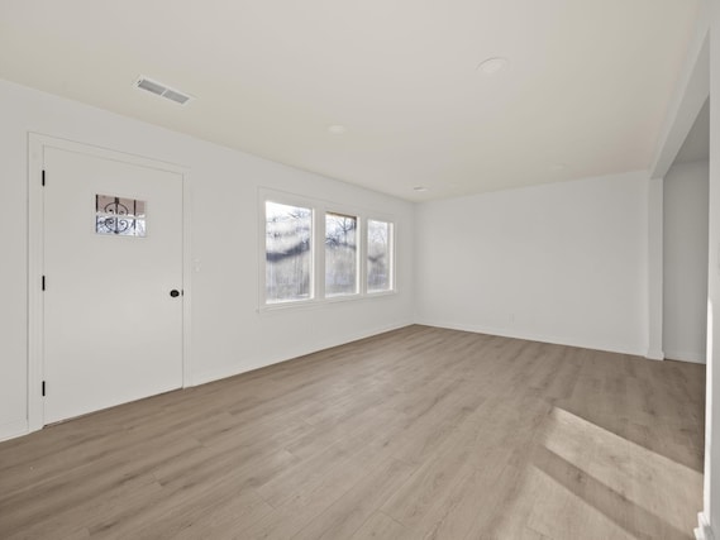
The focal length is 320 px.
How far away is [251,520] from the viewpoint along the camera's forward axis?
163cm

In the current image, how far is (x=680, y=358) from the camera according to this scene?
4.25m

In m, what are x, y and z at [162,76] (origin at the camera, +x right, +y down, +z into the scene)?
(-1.40, -1.37, 2.30)

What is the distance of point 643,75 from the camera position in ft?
7.27

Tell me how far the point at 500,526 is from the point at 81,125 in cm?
406

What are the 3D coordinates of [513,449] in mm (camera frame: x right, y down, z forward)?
(1065, 1246, 2223)

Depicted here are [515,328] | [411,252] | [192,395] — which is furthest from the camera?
[411,252]

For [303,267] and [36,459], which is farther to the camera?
[303,267]

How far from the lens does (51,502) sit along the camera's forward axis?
177 cm

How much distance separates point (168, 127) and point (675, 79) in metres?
4.19

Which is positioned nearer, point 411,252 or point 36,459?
point 36,459

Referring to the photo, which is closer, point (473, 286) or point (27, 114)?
point (27, 114)

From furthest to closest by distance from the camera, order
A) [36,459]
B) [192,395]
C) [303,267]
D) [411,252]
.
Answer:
[411,252], [303,267], [192,395], [36,459]

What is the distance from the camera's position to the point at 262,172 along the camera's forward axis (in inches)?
159

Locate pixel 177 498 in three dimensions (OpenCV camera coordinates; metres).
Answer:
(-1.00, 1.26, 1.78)

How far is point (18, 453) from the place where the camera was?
7.23ft

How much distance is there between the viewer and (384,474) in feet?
6.45

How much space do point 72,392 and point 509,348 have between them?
515 centimetres

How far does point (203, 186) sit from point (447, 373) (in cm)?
346

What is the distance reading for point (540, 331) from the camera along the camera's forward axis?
17.5 ft

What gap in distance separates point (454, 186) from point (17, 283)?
17.5ft

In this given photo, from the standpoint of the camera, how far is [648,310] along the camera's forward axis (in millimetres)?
4359

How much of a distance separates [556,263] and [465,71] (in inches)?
161
